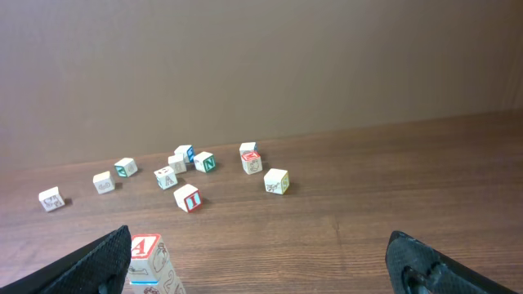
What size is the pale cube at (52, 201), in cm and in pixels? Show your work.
Real size ≈ 3.7 cm
Endpoints: (47, 190), (55, 208)
Size in pixels = √((55 - 47)² + (208 - 190)²) = 20 px
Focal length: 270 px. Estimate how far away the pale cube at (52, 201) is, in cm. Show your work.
Distance = focal length · real size / size in pixels = 270 · 3.7 / 20 = 50.0 cm
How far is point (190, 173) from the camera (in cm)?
54.5
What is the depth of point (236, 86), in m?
0.589
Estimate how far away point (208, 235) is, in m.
0.373
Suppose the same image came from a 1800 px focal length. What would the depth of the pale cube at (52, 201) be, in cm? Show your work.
Distance = focal length · real size / size in pixels = 1800 · 3.7 / 20 = 333.0 cm
